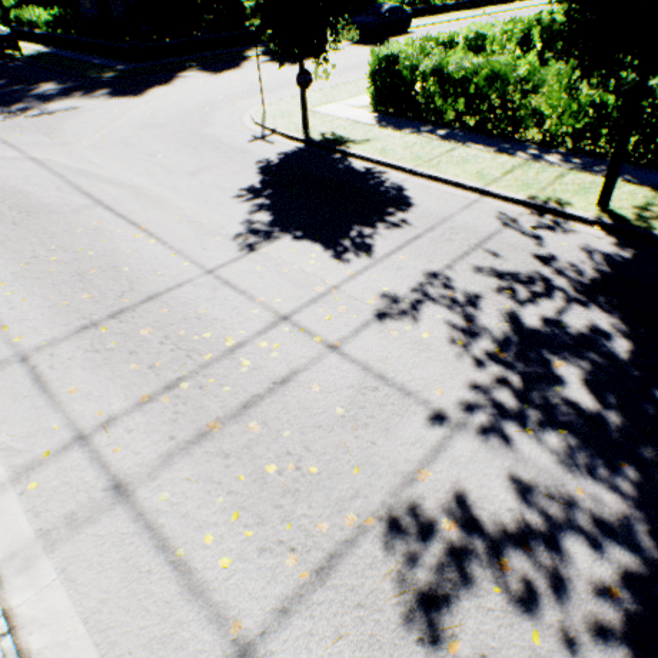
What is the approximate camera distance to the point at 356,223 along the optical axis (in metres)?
8.31

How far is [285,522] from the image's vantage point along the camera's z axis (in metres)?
4.04

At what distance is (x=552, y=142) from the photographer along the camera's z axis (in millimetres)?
10735

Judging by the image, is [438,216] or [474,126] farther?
[474,126]

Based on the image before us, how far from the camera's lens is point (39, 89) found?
749 inches

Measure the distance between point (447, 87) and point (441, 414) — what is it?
450 inches

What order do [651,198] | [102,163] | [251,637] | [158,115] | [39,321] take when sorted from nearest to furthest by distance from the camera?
[251,637], [39,321], [651,198], [102,163], [158,115]

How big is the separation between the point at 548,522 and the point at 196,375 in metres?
3.89

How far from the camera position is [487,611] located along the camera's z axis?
343 cm

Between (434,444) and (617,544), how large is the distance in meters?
1.64

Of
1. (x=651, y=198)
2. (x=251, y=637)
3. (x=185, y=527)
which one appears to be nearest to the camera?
(x=251, y=637)

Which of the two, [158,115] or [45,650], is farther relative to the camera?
[158,115]

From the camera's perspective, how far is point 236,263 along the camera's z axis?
24.2 feet

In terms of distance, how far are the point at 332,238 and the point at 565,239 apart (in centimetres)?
395

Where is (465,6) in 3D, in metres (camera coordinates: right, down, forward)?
(12.31, -29.14, 39.37)

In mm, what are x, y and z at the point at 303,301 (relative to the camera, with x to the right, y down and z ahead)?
(-353, -417, 6514)

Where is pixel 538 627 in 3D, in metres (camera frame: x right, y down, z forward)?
(1.49, 2.10, 3.34)

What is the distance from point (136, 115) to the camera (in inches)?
592

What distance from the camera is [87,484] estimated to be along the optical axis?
14.5 feet

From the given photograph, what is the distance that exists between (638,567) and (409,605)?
1.82 m

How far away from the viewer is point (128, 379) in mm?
5450

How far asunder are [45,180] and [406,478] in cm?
1082

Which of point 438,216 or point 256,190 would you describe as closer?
point 438,216
